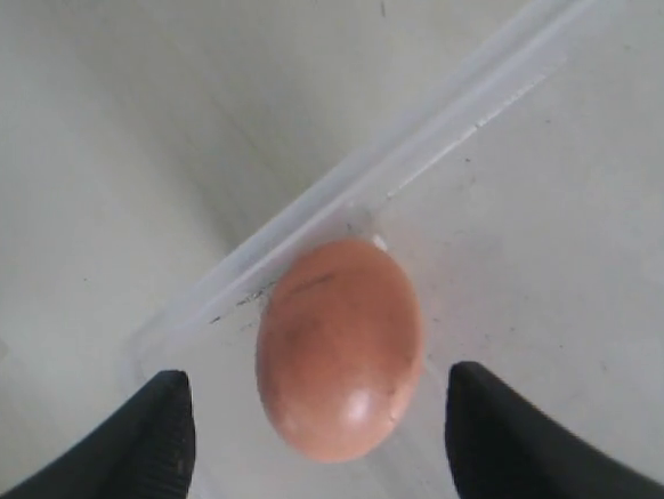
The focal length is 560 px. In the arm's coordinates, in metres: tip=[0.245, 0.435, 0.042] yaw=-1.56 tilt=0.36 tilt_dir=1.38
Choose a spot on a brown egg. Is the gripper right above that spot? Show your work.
Brown egg: at (339, 343)
Spot straight below the gripper: (330, 391)
Error right in the image: about 0.001 m
Error up in the image: about 0.011 m
Image right, in the arm's axes = (cos(yaw), sin(yaw)) = (cos(-1.56), sin(-1.56)) = (0.011, -1.000)
Image up, in the arm's axes = (-sin(yaw), cos(yaw)) = (1.000, 0.011)
Move = error right * image right + error up * image up = 0.001 * (0.011, -1.000) + 0.011 * (1.000, 0.011) = (0.011, -0.001) m
Target = tip + move = (0.245, 0.435) + (0.011, -0.001) = (0.256, 0.434) m
Length of the move = sqrt(0.011^2 + (-0.001)^2) = 0.011 m
Lined up (within 0.02 m)? 0.011 < 0.02, so yes
